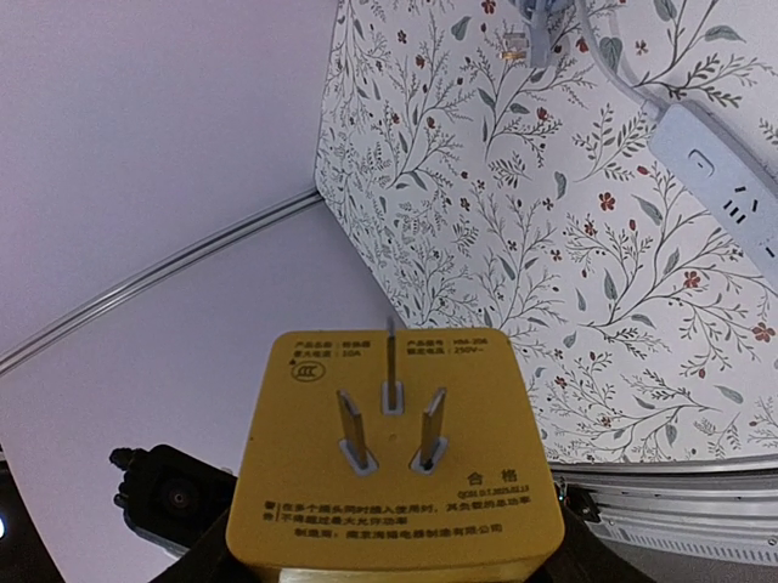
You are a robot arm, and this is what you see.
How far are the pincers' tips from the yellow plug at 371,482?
That's about 29 mm.
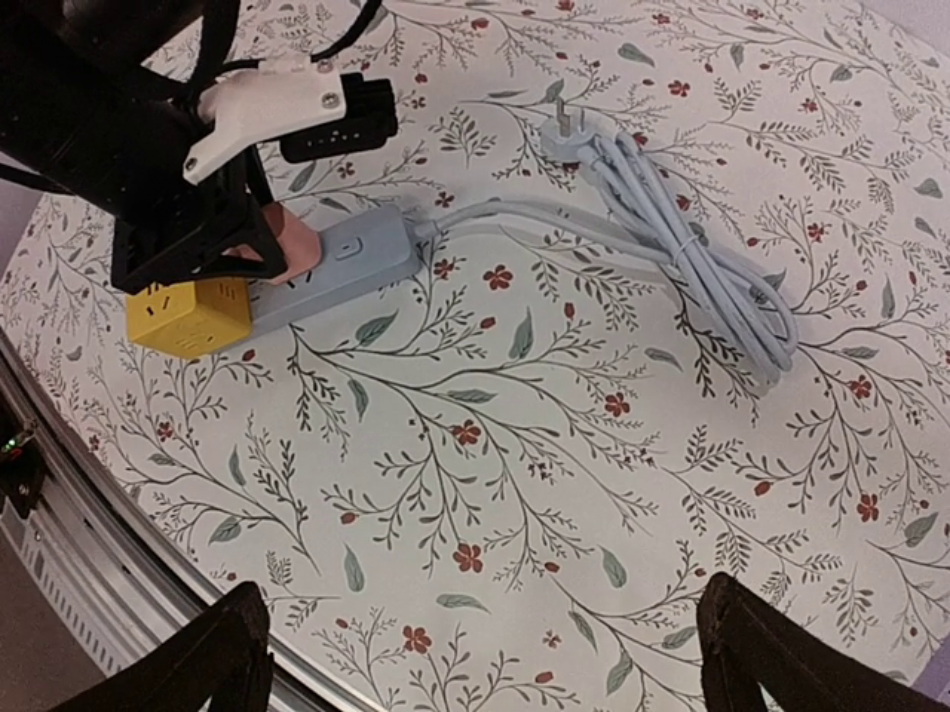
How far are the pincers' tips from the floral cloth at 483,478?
That's about 194 mm.
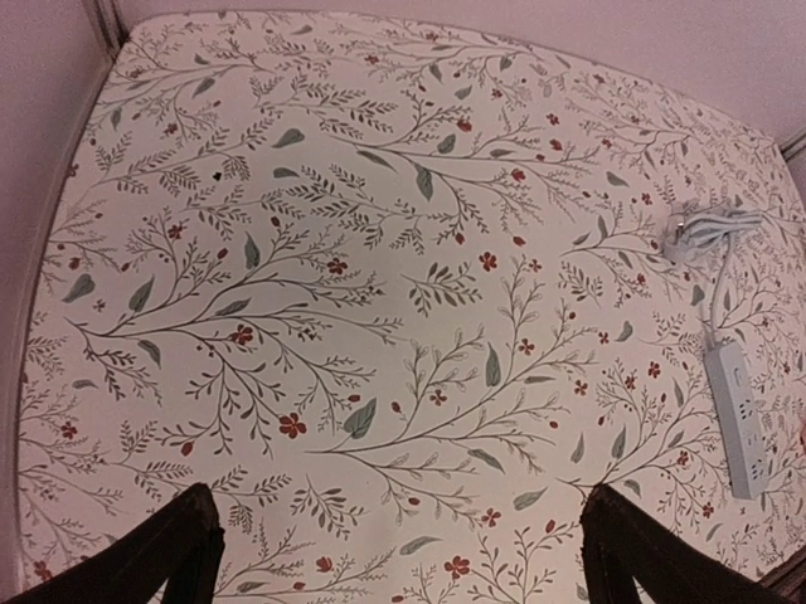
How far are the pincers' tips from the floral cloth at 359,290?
That's about 247 mm.
